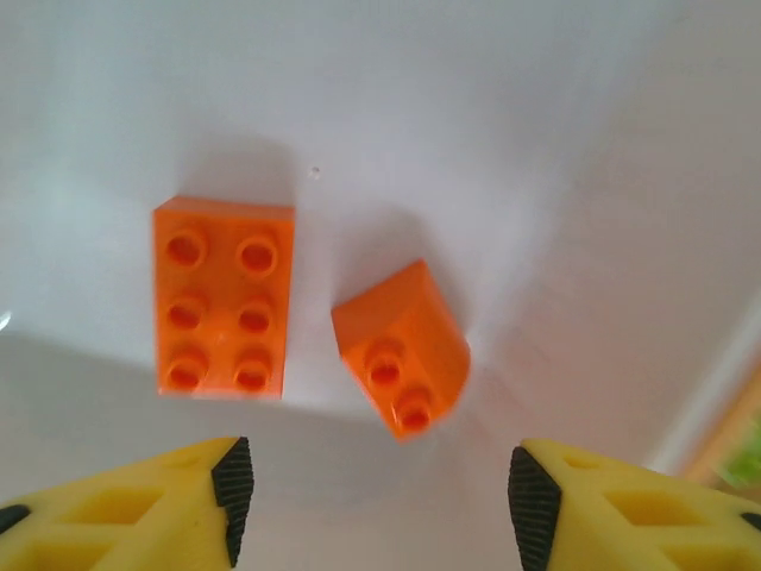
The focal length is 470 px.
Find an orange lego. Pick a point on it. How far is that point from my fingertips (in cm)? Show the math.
Where the fingertips would meet: at (380, 459), depth ≈ 9.4 cm
Orange lego: at (222, 252), depth ≈ 10.9 cm
Forward = object depth − fingertip depth = 10.9 − 9.4 = 1.5 cm
Right of the fingertips ≈ -3.7 cm
Down from the fingertips ≈ -4.3 cm
Straight-line distance = √(forward² + right² + down²) = √(1.5² + (-3.7)² + (-4.3)²) = 5.9 cm
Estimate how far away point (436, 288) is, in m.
0.138
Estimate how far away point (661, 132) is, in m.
0.111
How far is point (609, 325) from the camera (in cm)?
11.2
